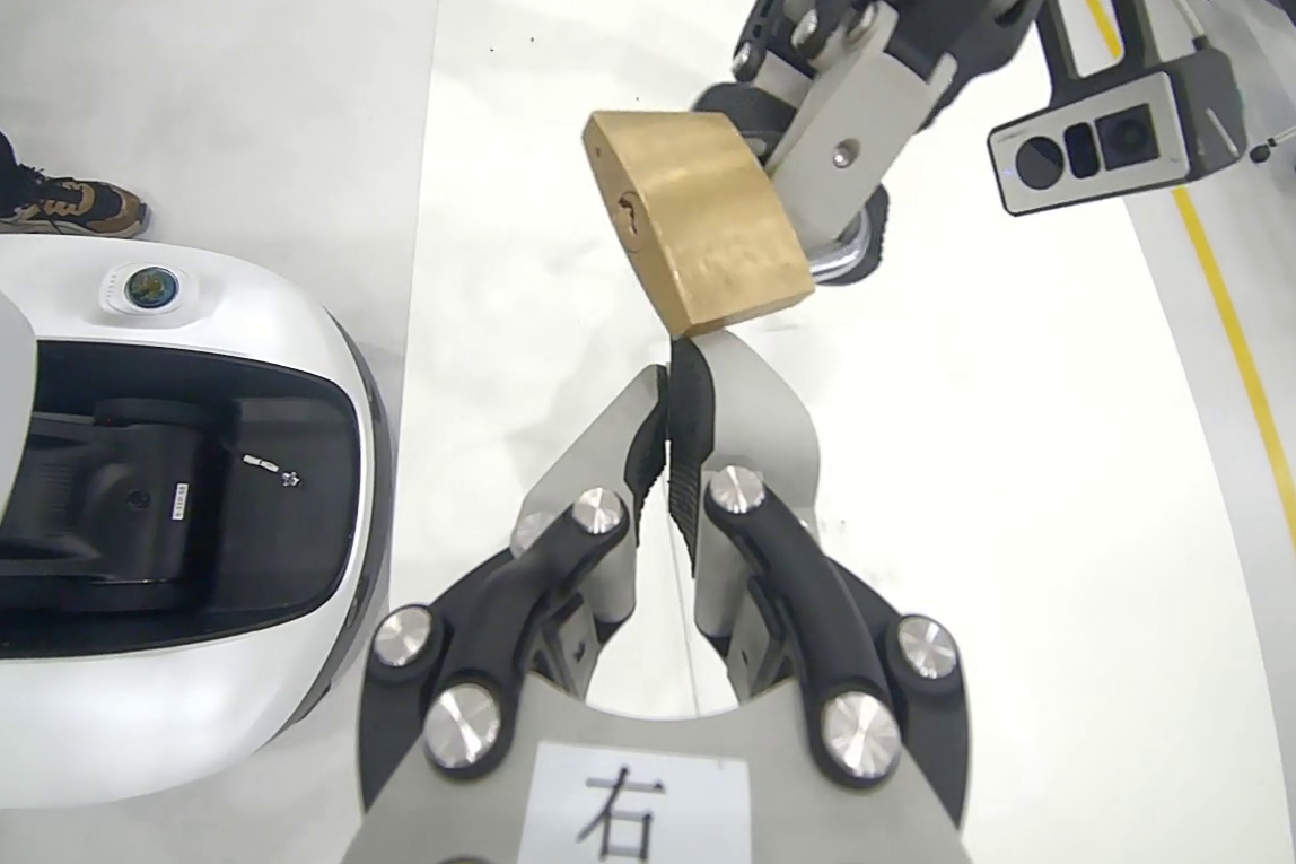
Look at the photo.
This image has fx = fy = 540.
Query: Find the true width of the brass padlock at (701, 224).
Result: ~3.3 centimeters.
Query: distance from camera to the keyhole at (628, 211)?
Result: ~11.1 centimeters.
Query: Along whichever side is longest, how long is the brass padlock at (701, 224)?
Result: ~4.7 centimeters.
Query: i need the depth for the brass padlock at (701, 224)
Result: ~10.7 centimeters.
